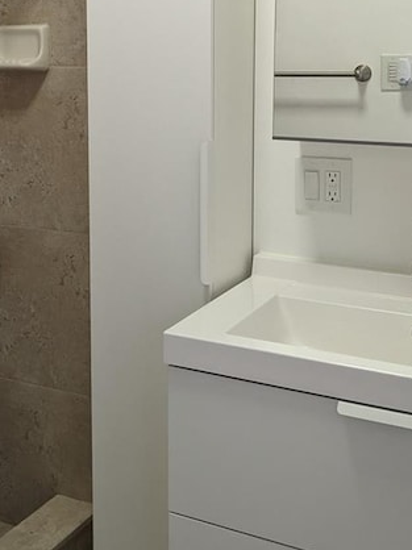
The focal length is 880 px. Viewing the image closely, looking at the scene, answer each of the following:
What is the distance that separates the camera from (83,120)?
89.3 inches

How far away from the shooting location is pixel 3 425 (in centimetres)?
259

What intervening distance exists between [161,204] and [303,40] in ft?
1.52

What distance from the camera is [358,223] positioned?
195 centimetres

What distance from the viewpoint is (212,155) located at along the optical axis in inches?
71.5

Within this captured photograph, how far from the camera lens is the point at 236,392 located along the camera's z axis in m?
1.64

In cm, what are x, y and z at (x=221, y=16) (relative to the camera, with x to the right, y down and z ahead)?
(3, -53, 178)

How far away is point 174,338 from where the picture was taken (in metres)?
1.67

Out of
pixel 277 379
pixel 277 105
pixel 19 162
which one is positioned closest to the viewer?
pixel 277 379

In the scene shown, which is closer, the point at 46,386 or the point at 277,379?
the point at 277,379

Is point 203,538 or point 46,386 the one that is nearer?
point 203,538

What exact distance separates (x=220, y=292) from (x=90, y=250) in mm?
364

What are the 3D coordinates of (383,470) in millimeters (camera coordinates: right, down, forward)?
(294, 321, 1543)

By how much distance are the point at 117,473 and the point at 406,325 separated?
74 centimetres

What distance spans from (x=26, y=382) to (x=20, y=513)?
403mm

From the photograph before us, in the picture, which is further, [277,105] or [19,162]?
[19,162]

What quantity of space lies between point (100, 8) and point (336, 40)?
50 cm

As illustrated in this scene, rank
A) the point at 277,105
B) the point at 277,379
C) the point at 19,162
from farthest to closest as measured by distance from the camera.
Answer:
the point at 19,162, the point at 277,105, the point at 277,379

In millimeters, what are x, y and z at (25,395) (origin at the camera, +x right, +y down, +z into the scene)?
(-514, 339, 2536)

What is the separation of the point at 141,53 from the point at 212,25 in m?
0.17

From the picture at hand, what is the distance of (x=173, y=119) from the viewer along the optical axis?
1824 millimetres

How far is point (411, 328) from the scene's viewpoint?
5.95 ft

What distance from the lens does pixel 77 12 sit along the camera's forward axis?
2.20 m
